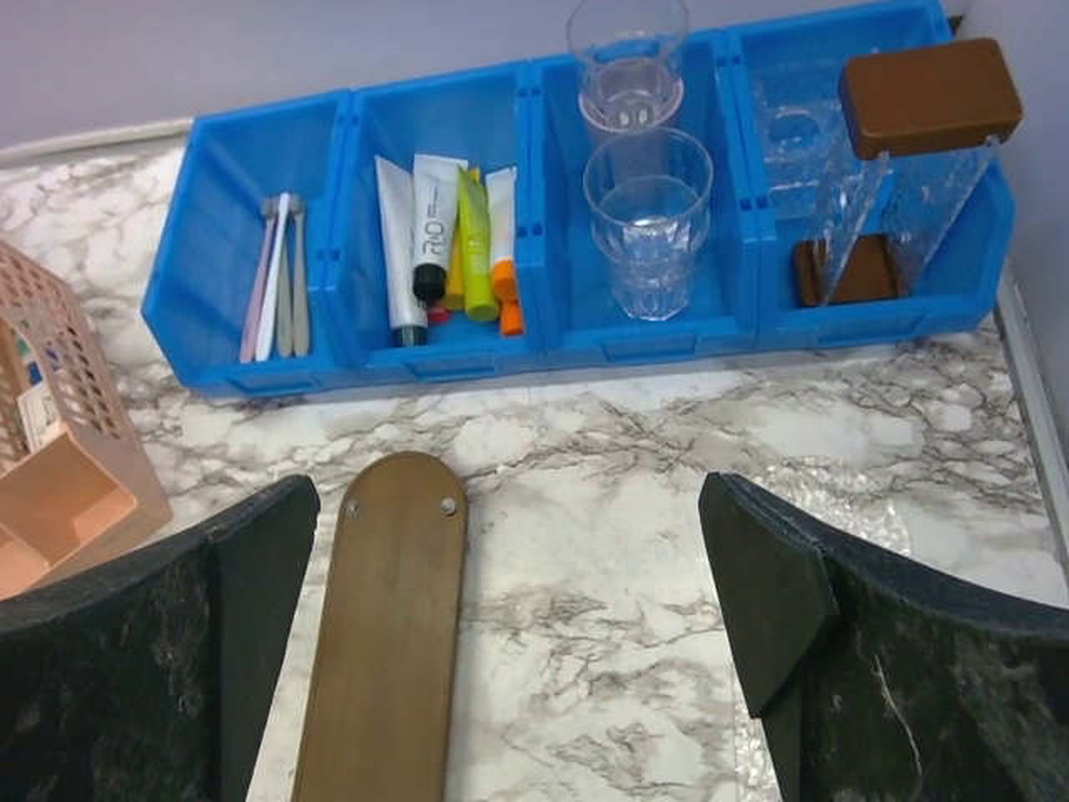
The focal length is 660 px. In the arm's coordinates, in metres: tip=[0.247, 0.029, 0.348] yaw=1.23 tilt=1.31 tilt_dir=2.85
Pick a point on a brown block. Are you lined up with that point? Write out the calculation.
Brown block: at (932, 99)
Spot straight below the gripper: (620, 629)
Gap right in the image ≈ 0.195 m
Gap up in the image ≈ 0.239 m
Image right, in the arm's axes = (cos(yaw), sin(yaw)) = (cos(1.23), sin(1.23)) = (0.334, 0.942)
Image up, in the arm's axes = (-sin(yaw), cos(yaw)) = (-0.942, 0.334)
Move = gap right · image right + gap up · image up = 0.195 · (0.334, 0.942) + 0.239 · (-0.942, 0.334) = (-0.160, 0.264) m
New position = tip + move = (0.247, 0.029) + (-0.160, 0.264) = (0.087, 0.293) m
Length of the move = √((-0.160)² + 0.264²) = 0.309 m
Lined up (within 0.02 m)? 0.309 ≥ 0.02, so no
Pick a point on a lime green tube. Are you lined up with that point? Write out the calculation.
Lime green tube: at (480, 304)
Spot straight below the gripper: (620, 629)
Gap right in the image ≈ -0.092 m
Gap up in the image ≈ 0.245 m
Image right, in the arm's axes = (cos(yaw), sin(yaw)) = (cos(1.23), sin(1.23)) = (0.334, 0.942)
Image up, in the arm's axes = (-sin(yaw), cos(yaw)) = (-0.942, 0.334)
Move = gap right · image right + gap up · image up = -0.092 · (0.334, 0.942) + 0.245 · (-0.942, 0.334) = (-0.262, -0.005) m
New position = tip + move = (0.247, 0.029) + (-0.262, -0.005) = (-0.015, 0.024) m
Length of the move = √((-0.262)² + (-0.005)²) = 0.262 m
Lined up (within 0.02 m)? 0.262 ≥ 0.02, so no
